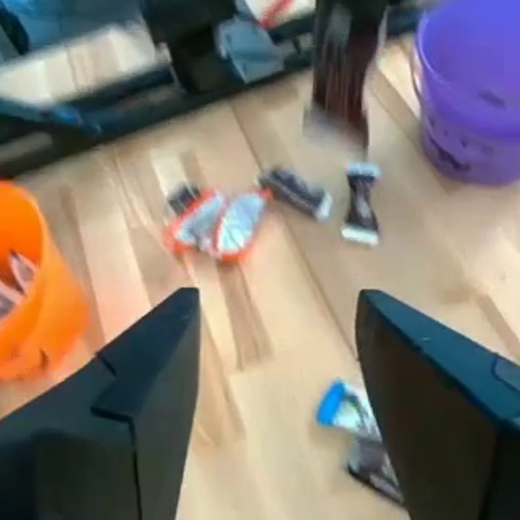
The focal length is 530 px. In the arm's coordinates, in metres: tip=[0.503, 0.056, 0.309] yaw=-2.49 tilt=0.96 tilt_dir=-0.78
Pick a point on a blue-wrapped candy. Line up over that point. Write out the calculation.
Blue-wrapped candy: at (343, 407)
Going straight down, the gripper lands at: (342, 500)
Offset right in the picture ≈ 0.006 m
Offset up in the picture ≈ 0.059 m
Picture right, in the arm's axes = (cos(yaw), sin(yaw)) = (cos(-2.49), sin(-2.49)) = (-0.795, -0.606)
Picture up, in the arm's axes = (-sin(yaw), cos(yaw)) = (0.606, -0.795)
Move = offset right · picture right + offset up · picture up = 0.006 · (-0.795, -0.606) + 0.059 · (0.606, -0.795) = (0.031, -0.051) m
Goal = tip + move = (0.503, 0.056) + (0.031, -0.051) = (0.534, 0.005) m
Distance to move = √(0.031² + (-0.051)²) = 0.060 m
Lined up already (within 0.02 m)? 0.060 ≥ 0.02, so no
